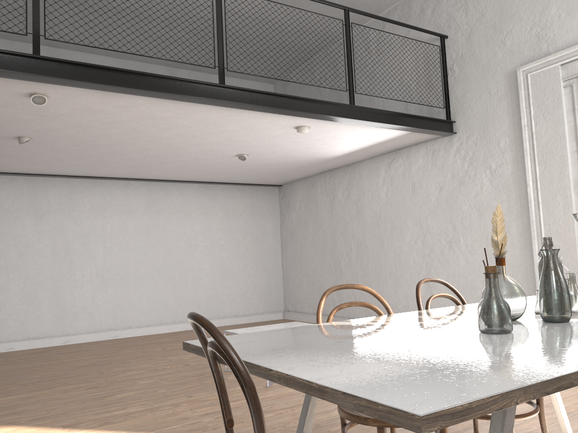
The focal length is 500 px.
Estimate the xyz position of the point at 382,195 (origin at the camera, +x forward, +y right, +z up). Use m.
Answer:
(7.00, 1.31, 0.35)

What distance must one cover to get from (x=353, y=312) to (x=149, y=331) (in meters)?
3.20

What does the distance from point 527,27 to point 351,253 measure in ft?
12.4

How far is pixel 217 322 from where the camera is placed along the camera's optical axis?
27.9 feet

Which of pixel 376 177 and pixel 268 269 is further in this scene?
pixel 268 269

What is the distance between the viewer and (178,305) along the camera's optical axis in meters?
8.19

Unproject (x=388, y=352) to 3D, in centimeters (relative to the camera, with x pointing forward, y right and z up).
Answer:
(135, 27, -35)

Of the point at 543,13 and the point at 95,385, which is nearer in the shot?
the point at 95,385

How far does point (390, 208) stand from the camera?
22.5 feet

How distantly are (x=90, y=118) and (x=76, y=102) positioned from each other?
457mm

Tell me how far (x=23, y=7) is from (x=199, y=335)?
6.62 m

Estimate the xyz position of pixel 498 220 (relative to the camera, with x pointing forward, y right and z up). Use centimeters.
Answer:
(194, 81, 0)

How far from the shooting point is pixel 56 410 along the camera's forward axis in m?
3.79

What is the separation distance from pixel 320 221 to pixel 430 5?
11.8 feet

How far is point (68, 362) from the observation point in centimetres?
578

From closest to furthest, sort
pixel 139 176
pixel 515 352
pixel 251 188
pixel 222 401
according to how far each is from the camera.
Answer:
pixel 515 352, pixel 222 401, pixel 139 176, pixel 251 188

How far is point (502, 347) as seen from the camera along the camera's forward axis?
1.34 m

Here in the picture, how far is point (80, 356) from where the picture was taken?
6206 millimetres

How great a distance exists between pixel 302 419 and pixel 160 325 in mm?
6668

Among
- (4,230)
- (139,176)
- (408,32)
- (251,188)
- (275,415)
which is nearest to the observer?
(275,415)

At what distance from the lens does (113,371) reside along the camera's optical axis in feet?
16.9

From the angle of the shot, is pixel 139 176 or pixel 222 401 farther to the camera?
pixel 139 176

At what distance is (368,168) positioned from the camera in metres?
7.25
